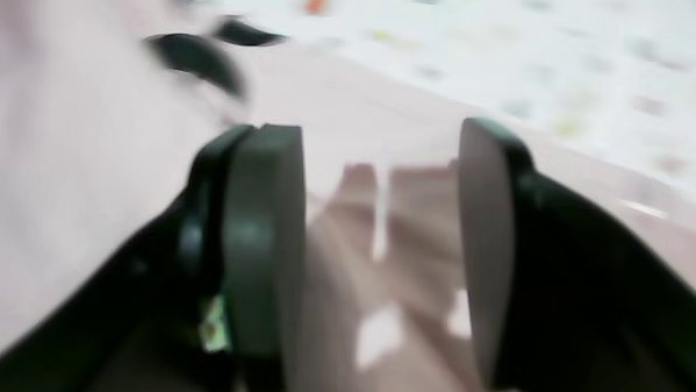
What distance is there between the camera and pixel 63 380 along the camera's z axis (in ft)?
0.21

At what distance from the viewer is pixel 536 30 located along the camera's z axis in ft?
0.94

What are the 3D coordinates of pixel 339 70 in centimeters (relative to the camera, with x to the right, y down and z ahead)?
(-0.3, -5.3, 26.7)

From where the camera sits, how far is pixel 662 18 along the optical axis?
0.29 metres

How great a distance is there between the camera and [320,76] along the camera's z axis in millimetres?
265

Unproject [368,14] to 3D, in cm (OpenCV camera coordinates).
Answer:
(1.0, -8.1, 28.3)

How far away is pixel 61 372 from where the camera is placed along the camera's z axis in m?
0.07

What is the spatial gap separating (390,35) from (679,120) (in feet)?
0.44

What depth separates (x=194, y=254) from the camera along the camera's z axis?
86mm

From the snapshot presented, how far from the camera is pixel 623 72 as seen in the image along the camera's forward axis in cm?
28.1

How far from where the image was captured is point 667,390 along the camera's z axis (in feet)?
0.20

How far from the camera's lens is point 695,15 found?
11.26 inches

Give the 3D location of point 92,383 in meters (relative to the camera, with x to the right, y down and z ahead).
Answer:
(-0.025, 0.019, 0.065)
